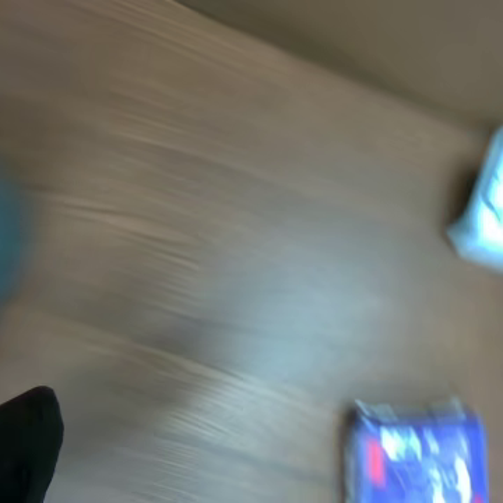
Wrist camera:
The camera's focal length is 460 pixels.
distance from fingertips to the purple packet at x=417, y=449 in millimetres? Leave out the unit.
393

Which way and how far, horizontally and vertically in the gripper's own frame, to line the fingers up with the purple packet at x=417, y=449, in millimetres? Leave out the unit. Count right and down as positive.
(123, 289)

